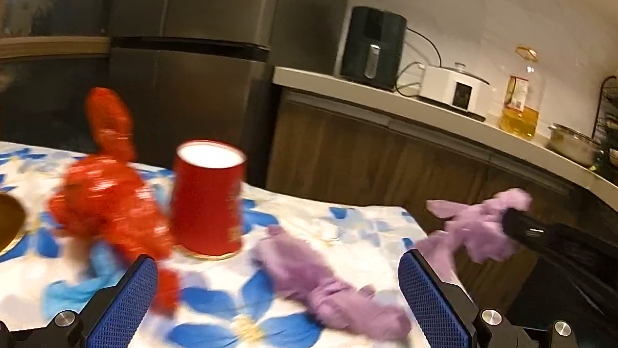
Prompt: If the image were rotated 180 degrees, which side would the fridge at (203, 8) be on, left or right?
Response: Right

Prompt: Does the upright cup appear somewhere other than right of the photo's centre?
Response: Yes

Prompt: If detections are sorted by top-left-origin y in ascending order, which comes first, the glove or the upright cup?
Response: The upright cup

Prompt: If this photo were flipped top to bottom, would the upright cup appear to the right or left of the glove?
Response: Left

